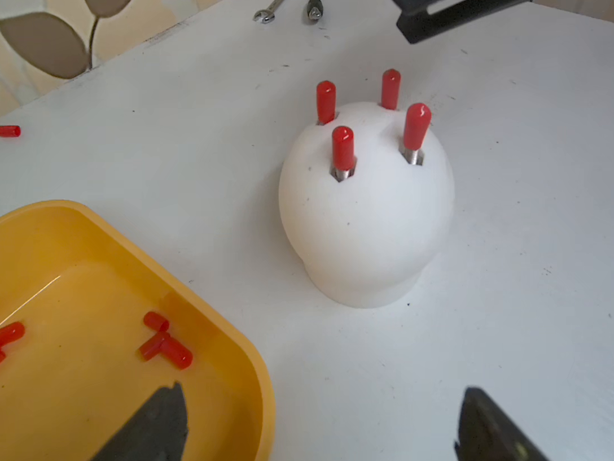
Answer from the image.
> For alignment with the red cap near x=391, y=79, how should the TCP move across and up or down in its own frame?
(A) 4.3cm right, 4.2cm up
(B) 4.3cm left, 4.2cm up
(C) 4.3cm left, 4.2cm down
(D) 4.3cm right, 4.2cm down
A
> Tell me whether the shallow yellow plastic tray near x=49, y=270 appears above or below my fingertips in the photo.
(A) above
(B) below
A
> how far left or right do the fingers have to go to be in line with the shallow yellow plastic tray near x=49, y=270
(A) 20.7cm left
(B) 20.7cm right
A
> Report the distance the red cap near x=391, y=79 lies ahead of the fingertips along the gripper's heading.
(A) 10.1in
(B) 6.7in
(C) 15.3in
B
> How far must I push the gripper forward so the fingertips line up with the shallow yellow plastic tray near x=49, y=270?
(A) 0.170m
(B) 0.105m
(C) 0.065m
A
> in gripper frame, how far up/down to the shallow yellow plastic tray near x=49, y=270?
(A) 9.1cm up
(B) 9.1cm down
B
